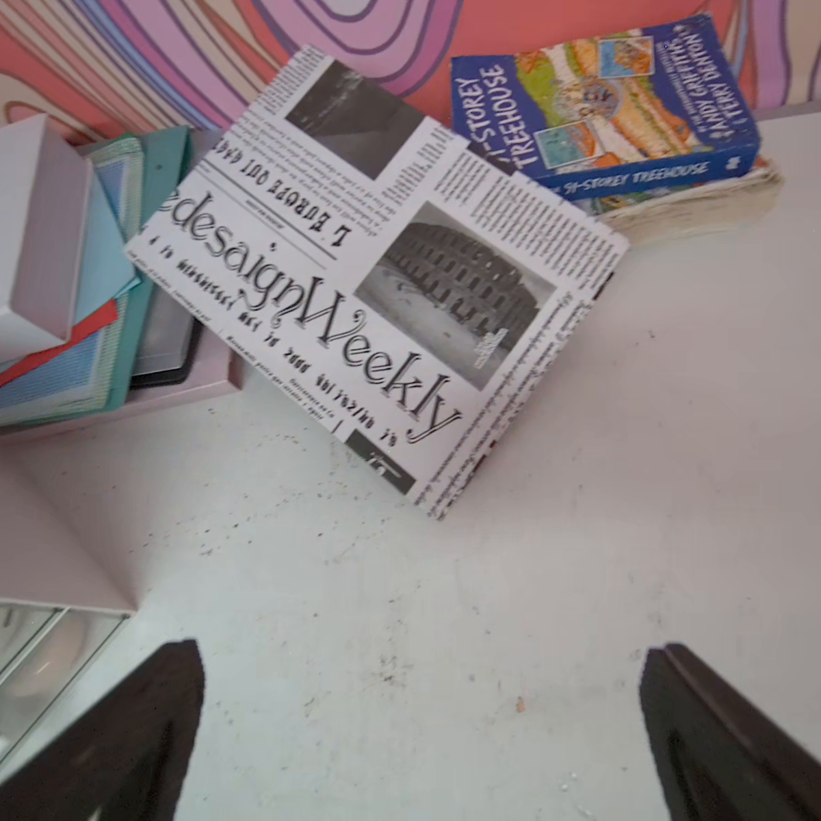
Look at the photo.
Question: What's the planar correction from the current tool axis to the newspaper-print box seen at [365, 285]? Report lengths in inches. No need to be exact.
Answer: left: 2 inches, up: 1 inch

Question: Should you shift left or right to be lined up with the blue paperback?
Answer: right

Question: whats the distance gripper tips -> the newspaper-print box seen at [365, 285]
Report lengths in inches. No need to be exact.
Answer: 9 inches

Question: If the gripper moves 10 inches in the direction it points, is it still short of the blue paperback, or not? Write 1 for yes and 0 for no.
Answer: 1

